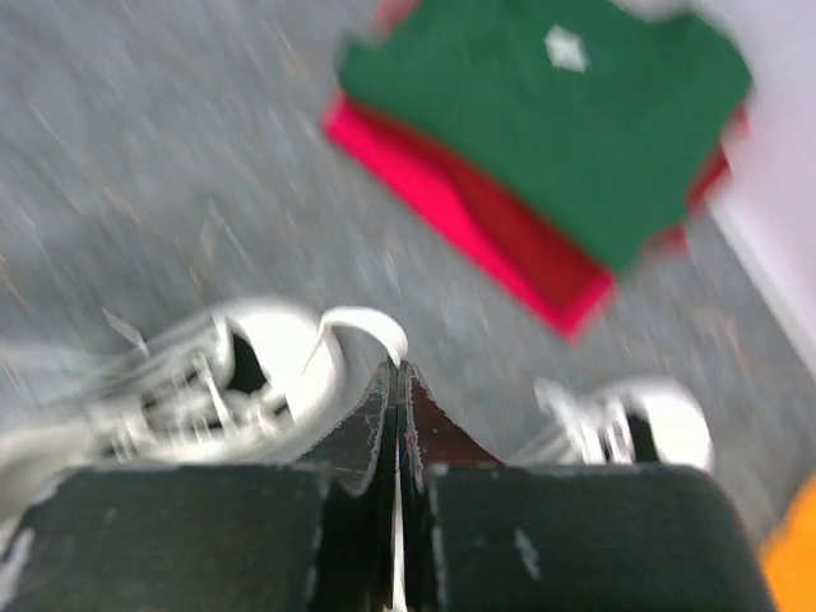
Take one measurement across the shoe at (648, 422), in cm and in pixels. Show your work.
Real span: about 11.0 cm
Opposite edges: (553, 416), (707, 426)
Span in the image = sqrt((707 - 553)^2 + (426 - 416)^2) = 154 px
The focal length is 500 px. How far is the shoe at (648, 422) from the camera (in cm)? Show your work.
Distance from the camera = focal length * real span / span in the image = 500 * 11.0 / 154 = 35.7 cm
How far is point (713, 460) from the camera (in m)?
0.38
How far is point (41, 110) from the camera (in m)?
0.38
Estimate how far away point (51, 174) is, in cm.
36.8
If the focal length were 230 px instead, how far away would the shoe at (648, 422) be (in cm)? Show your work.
Distance from the camera = focal length * real span / span in the image = 230 * 11.0 / 154 = 16.4 cm
